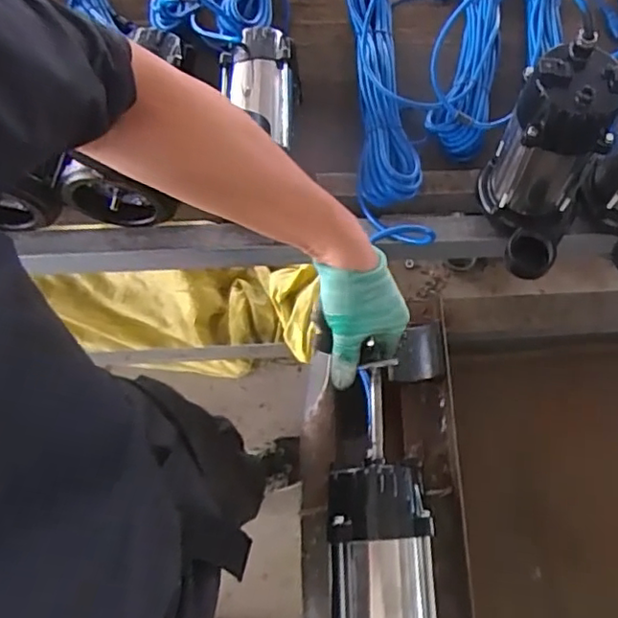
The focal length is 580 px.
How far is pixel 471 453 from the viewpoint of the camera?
78.0 cm

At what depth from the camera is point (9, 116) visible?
32.1cm

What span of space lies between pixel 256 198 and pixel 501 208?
1.056 ft

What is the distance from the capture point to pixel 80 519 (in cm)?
34.8

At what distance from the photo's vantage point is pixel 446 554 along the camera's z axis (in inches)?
23.02

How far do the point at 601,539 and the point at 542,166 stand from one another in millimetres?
461

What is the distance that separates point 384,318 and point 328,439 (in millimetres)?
167

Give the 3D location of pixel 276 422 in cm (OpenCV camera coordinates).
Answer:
(-6.4, 25.5, 143.7)

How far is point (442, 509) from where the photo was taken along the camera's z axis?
1.969 feet

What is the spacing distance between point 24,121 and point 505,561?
2.341 ft

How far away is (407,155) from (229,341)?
80.7cm

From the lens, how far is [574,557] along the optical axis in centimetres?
72.1

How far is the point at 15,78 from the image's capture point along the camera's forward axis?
321mm

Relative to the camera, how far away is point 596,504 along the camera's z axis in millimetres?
713

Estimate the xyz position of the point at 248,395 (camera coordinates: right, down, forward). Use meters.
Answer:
(-0.130, 0.195, 1.457)

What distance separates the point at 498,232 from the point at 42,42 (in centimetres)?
51.9

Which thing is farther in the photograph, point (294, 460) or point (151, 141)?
point (294, 460)

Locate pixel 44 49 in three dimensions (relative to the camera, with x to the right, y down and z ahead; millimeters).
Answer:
(-146, -147, 338)

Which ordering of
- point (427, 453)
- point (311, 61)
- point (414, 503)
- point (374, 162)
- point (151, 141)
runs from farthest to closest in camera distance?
point (311, 61)
point (374, 162)
point (427, 453)
point (414, 503)
point (151, 141)

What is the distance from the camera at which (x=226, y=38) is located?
72.3cm

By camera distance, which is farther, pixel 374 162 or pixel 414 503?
pixel 374 162

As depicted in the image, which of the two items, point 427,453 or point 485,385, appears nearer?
point 427,453

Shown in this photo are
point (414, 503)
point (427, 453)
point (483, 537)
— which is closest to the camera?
point (414, 503)
